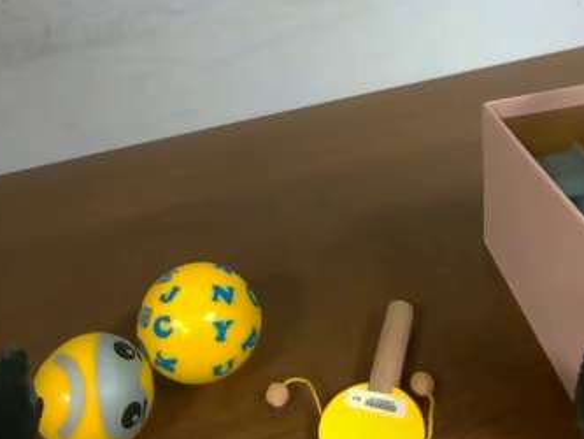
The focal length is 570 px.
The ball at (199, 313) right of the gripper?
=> no
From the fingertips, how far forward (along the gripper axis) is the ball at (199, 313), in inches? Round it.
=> 6
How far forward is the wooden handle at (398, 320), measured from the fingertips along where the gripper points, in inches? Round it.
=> 7
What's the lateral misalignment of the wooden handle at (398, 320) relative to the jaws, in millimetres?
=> right by 48
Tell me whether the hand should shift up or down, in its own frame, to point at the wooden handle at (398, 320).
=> down
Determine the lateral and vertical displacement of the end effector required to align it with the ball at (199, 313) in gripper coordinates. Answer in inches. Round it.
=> left by 2, down by 4
